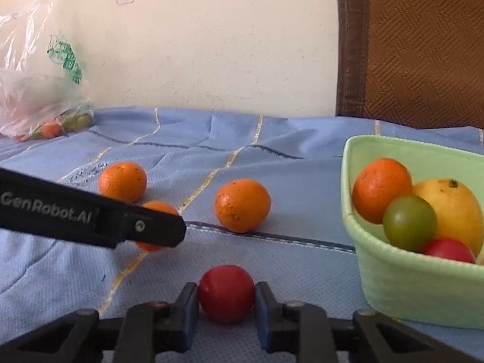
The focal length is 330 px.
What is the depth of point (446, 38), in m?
0.282
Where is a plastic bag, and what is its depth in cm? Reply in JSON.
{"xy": [21, 76], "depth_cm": 41.3}
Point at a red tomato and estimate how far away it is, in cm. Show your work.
Pixel: (226, 299)
Opposite edges: (226, 264), (226, 324)
Size in the image = 324 − 264 = 60 px
True size ≈ 2.6 cm
Distance from the camera = focal length × true size / size in the image = 330 × 2.6 / 60 = 14.3 cm
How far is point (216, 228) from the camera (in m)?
0.232
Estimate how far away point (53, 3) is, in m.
0.425
